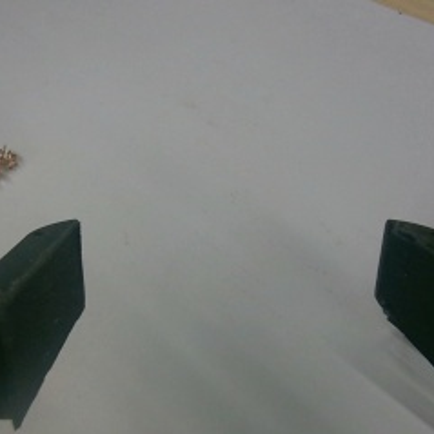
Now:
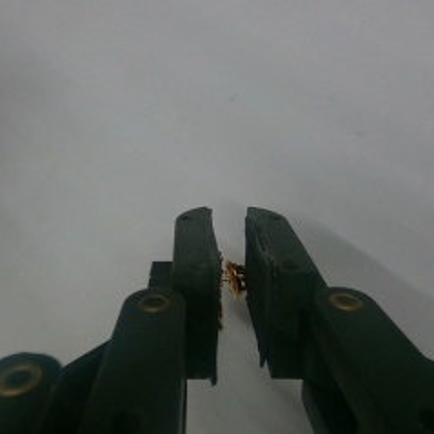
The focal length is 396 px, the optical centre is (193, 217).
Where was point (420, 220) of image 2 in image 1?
[115, 139]
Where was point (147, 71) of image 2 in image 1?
[3, 66]
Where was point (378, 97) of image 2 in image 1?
[114, 91]
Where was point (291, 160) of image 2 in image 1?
[66, 113]
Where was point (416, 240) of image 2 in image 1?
[111, 146]
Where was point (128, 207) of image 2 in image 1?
out of view
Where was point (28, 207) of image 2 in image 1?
out of view
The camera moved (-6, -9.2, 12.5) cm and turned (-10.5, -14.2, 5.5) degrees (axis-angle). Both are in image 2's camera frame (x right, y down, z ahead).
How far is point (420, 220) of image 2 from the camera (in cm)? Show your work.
In image 1: (115, 139)
Lens distortion: small
With the camera's turn undone = (115, 139) rotated by (10.5, 14.2, -5.5) degrees = (202, 66)
Parallax in x = 202 - 420 = -218 px
Pixels from centre = 202 - 193 = 9 px
Depth = (focal length × move right - pixels from centre × move ahead) / parallax = (396 × (-6) - 9 × 12.5) / (-218) = (-2376 - 112.5) / (-218) = -2488.5 / (-218) = 11.4 cm
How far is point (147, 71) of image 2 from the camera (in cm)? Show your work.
In image 1: (3, 66)
Lens distortion: small
With the camera's turn undone = (3, 66) rotated by (10.5, 14.2, -5.5) degrees = (86, 9)
Parallax in y = 9 - 71 = -62 px
Pixels from centre = 9 - 217 = -208 px
Depth = (focal length × move down - pixels from centre × move ahead) / parallax = (396 × (-9.2) - (-208) × 12.5) / (-62) = (-3643.2 - (-2600)) / (-62) = -1043.2 / (-62) = 16.8 cm
